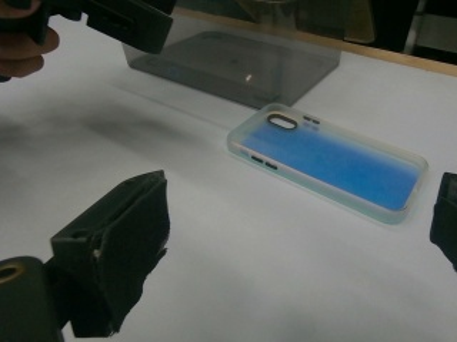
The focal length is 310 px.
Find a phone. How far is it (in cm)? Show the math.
Position in the image: (362, 173)
Edges: (241, 125), (412, 193)
Apparent size = √((412 − 241)² + (193 − 125)²) = 184 px
Physical size ≈ 15.1 cm
Depth = focal length × physical size ÷ apparent size = 310 × 15.1 ÷ 184 = 25.4 cm
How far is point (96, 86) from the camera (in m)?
0.340
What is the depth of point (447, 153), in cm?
25.7
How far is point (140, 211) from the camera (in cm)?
7.3
